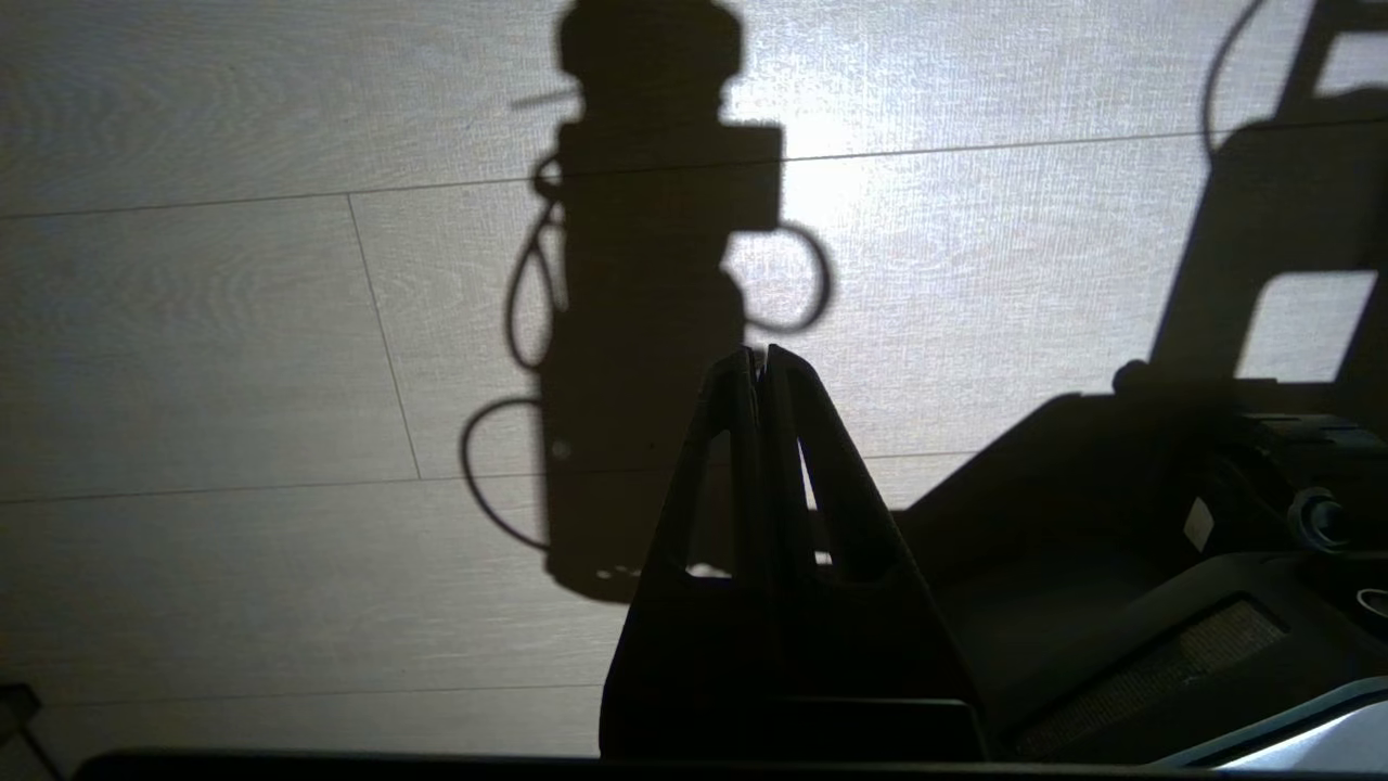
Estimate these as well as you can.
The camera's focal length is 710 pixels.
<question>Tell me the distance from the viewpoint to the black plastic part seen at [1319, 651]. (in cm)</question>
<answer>25 centimetres.</answer>
